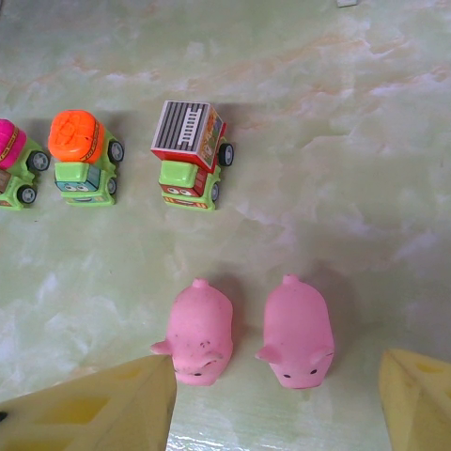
If the picture were mirrored top-to-bottom, would the pink pig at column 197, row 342 then sit nearer the bottom edge than the stripe-roofed truck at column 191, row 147?
a: yes
b: no
b
If a loop walks image rows from top to bottom, which of the pink pig or the stripe-roofed truck does it hit last?
a: the pink pig
b: the stripe-roofed truck
a
